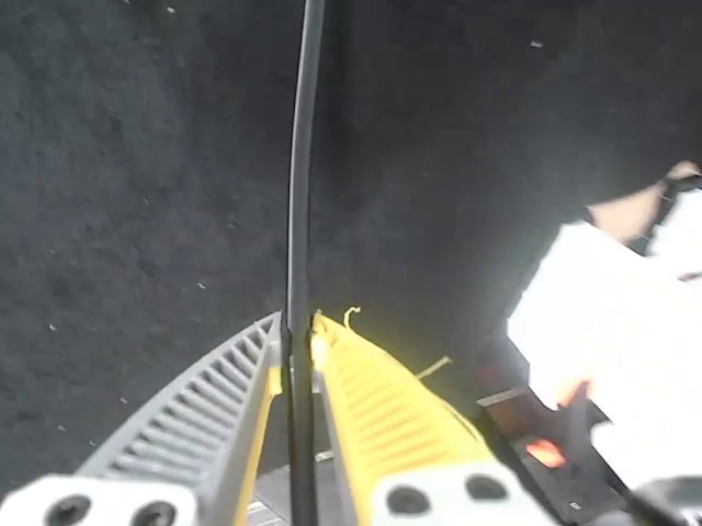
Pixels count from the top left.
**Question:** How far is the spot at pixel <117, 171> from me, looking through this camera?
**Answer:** ~159 millimeters

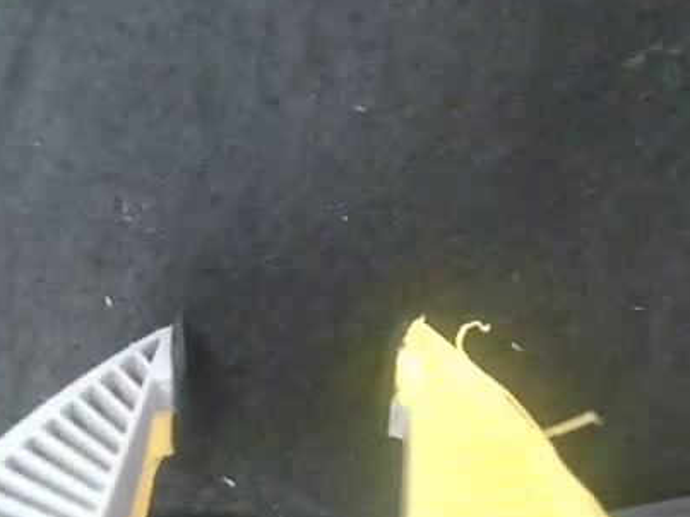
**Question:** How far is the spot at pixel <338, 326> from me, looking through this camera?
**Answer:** ~119 millimeters

